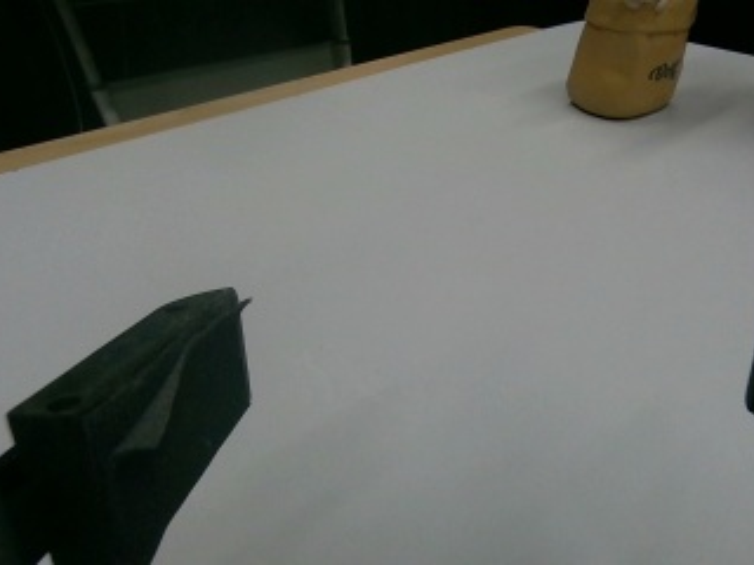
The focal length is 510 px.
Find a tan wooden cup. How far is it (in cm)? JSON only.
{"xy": [632, 69], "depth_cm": 35.1}
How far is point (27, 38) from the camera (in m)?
1.281
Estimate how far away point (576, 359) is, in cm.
19.7
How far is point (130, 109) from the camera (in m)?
1.458
